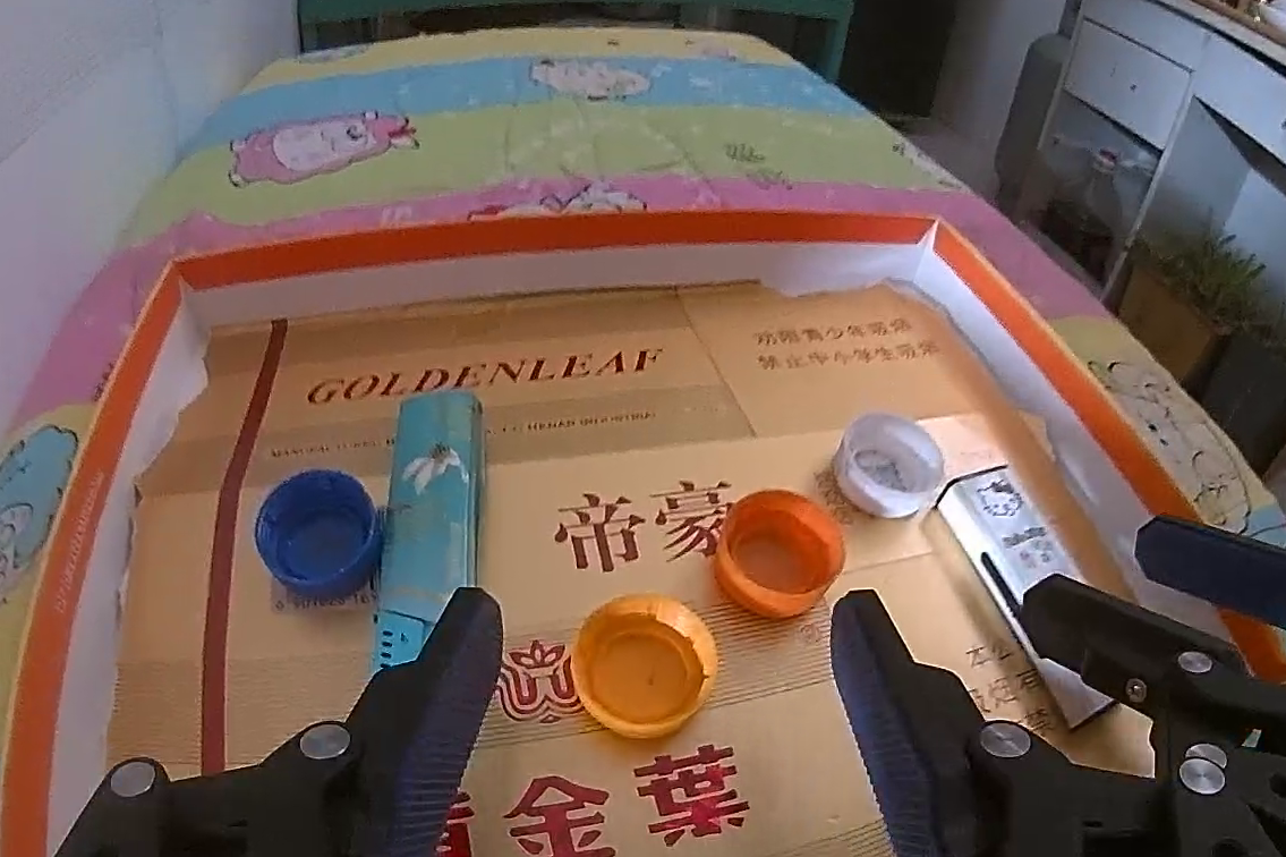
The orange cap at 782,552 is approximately 3.1cm in width.
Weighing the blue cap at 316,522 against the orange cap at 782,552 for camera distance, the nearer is the blue cap.
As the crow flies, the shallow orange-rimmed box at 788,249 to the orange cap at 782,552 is 13.7cm.
